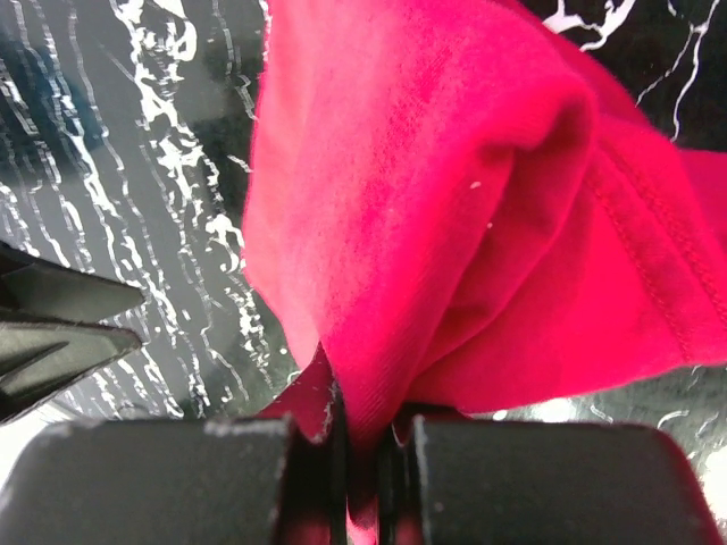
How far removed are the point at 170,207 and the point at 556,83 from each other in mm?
290

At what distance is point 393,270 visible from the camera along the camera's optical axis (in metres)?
0.08

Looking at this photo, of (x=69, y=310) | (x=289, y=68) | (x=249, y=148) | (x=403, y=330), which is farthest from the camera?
(x=69, y=310)

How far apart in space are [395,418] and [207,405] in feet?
1.35

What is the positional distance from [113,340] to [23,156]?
24.3 centimetres

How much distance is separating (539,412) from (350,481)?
191 mm

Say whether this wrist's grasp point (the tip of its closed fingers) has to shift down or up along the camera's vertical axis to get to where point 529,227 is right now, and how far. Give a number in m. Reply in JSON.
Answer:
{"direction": "up", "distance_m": 0.030}

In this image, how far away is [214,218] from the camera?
0.30 m

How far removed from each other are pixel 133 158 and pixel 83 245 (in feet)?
0.49

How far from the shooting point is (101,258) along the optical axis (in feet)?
1.31

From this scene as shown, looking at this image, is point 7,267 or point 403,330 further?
point 7,267

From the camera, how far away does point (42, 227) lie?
1.395ft

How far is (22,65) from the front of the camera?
31.5cm

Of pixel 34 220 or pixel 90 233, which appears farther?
pixel 34 220

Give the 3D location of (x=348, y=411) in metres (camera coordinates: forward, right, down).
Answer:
(0.087, -0.004, 0.026)

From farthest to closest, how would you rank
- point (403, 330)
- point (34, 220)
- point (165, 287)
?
point (34, 220), point (165, 287), point (403, 330)

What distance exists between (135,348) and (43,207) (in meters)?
0.24

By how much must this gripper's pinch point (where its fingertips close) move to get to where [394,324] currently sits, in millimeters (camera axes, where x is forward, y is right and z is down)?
(-67, 7, -11)

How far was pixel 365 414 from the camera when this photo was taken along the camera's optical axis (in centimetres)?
8.5

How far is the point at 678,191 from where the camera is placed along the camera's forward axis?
0.10 meters

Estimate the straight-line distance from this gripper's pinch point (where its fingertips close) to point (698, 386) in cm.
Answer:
15.8

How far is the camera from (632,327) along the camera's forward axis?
0.353ft

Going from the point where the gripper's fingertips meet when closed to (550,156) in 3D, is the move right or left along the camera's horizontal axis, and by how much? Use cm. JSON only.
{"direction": "right", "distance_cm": 3.8}

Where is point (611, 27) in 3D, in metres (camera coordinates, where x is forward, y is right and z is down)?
(0.149, 0.082, -0.084)

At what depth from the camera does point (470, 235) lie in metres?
0.08

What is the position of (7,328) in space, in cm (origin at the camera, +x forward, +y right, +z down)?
(21.8, -17.9, 2.5)
